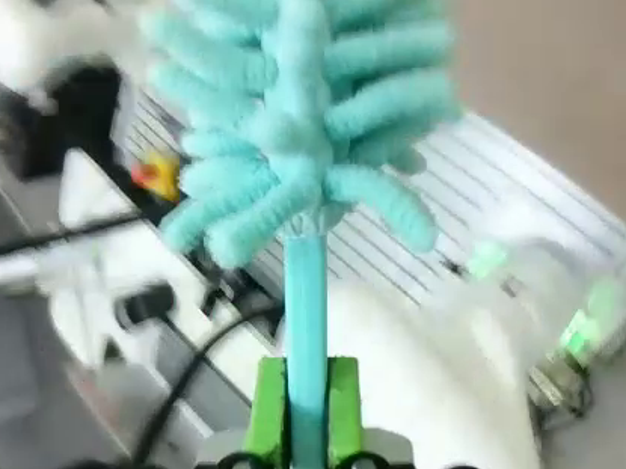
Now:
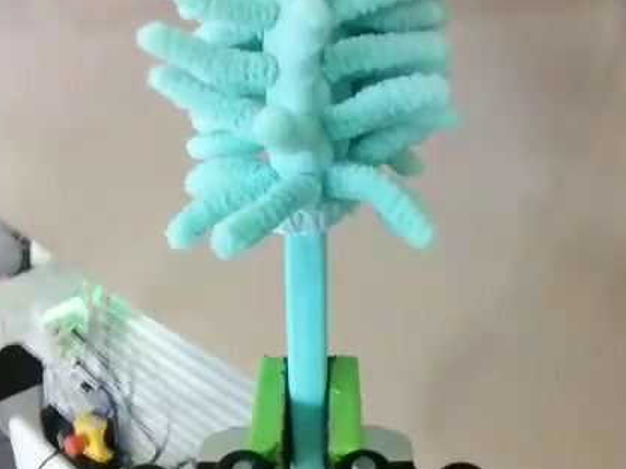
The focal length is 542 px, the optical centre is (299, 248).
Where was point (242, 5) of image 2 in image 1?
moved
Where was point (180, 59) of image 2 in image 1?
moved
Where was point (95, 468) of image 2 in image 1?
[151, 204]
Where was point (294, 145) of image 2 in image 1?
moved
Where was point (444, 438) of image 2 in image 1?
[569, 123]
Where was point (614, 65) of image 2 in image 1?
out of view
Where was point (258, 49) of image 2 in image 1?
moved
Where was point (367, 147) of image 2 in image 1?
moved
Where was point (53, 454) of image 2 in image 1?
[110, 186]
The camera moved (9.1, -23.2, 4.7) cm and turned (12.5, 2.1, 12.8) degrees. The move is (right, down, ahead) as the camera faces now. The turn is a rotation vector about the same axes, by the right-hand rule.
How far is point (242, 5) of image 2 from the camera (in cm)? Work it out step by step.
Same point in image 1: it moved, so can't triangulate
Depth: about 10.4 cm
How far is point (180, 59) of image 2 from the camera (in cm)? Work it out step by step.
Same point in image 1: it moved, so can't triangulate
Depth: about 10.9 cm
